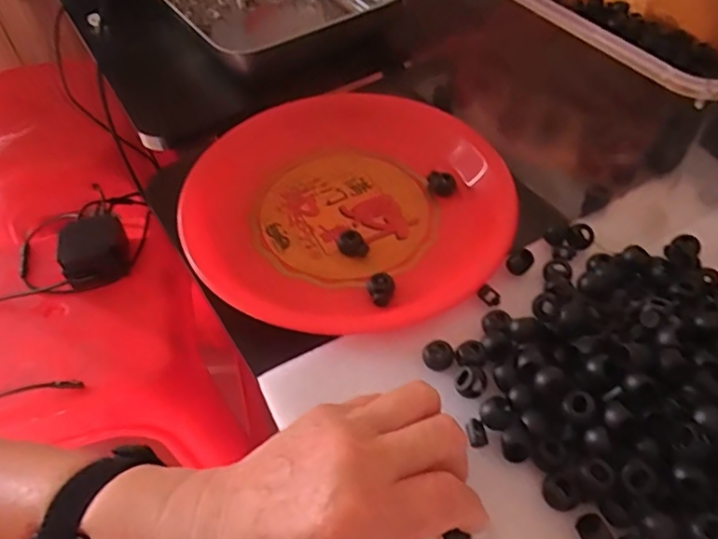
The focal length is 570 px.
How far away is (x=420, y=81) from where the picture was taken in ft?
1.68

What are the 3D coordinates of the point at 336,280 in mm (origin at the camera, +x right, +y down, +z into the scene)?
(-15, 7, 387)

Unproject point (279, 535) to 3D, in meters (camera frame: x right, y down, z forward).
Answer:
(-0.030, 0.102, 0.218)

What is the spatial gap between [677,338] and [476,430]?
0.370ft

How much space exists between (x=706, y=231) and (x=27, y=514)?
0.43m

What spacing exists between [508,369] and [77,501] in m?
0.22

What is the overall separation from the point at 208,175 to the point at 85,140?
1.584ft

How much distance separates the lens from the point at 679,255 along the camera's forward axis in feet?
1.20

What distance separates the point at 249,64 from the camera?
50.7cm

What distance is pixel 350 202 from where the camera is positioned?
16.89 inches

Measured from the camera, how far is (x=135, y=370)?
2.190 ft

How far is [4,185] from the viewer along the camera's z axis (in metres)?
0.89

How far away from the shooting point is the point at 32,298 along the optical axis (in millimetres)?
735

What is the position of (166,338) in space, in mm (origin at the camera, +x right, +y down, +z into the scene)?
(-223, 80, 664)

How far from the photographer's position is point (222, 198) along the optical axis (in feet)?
1.39

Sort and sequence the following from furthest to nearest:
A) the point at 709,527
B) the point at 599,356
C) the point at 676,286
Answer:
the point at 676,286, the point at 599,356, the point at 709,527

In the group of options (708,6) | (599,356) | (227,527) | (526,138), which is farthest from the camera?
(708,6)

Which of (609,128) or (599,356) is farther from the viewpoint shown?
(609,128)

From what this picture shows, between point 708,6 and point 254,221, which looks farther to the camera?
point 708,6

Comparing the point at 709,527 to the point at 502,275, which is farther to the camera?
the point at 502,275

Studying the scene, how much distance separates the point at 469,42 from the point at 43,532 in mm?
494

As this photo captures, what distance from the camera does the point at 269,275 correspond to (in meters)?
0.38

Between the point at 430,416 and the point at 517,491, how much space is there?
0.07 metres
